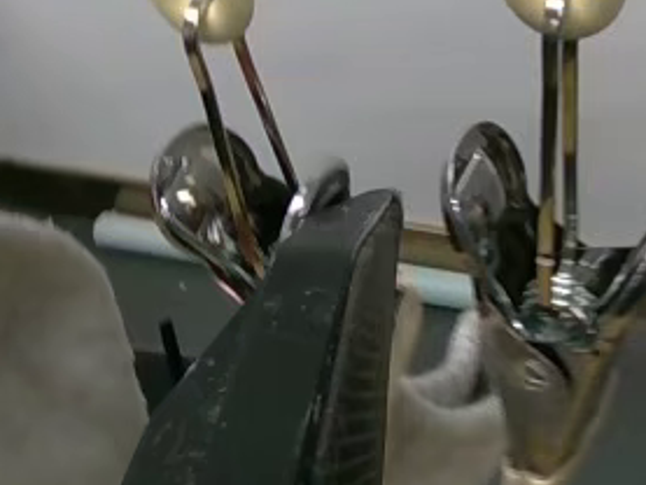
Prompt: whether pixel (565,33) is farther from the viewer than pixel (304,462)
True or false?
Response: true

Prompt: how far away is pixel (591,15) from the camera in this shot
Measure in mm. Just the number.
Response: 133

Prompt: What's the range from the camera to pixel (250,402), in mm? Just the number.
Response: 70

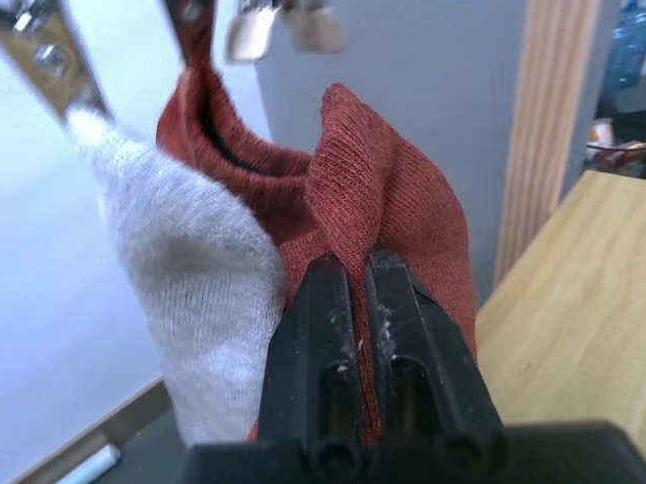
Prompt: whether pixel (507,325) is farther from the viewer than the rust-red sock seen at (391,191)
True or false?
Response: true

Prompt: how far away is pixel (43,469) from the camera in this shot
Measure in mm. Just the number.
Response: 933

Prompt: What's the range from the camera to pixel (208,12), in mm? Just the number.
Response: 113

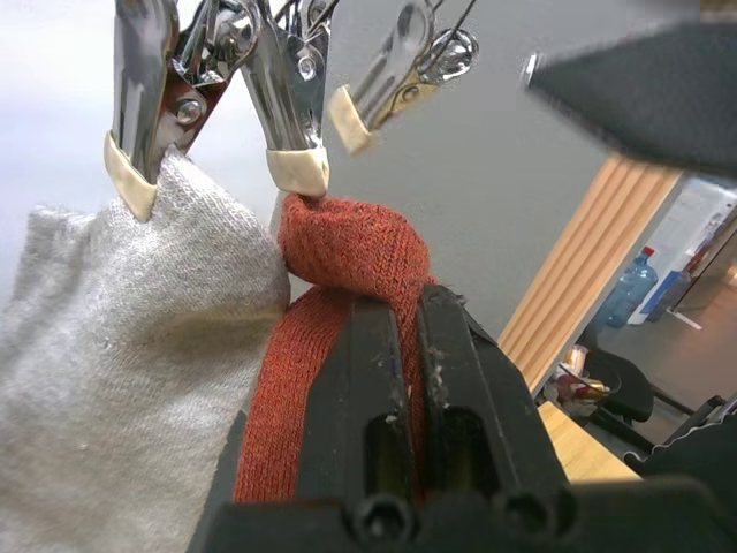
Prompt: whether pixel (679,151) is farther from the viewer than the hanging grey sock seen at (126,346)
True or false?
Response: false

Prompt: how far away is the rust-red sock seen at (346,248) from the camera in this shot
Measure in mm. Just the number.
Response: 88

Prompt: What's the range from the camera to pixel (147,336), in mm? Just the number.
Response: 102

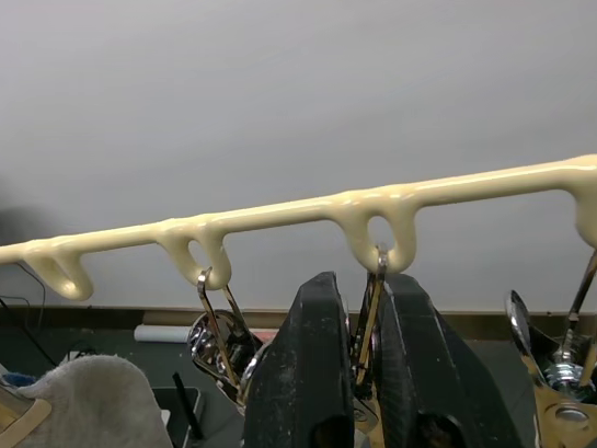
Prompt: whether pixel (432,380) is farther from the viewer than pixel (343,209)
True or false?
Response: false

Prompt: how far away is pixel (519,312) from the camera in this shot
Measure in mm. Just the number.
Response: 90

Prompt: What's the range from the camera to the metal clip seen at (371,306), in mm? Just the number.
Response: 93

